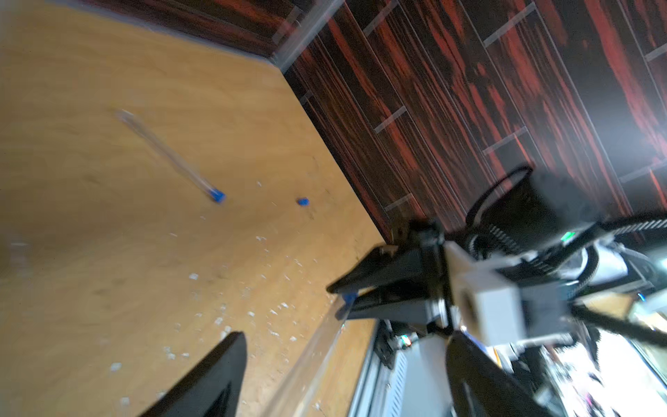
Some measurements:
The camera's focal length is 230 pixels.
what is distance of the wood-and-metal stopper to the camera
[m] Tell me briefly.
I don't see a wood-and-metal stopper.
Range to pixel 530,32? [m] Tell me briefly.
About 0.541m.
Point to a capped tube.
169,155
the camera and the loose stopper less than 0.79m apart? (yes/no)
Yes
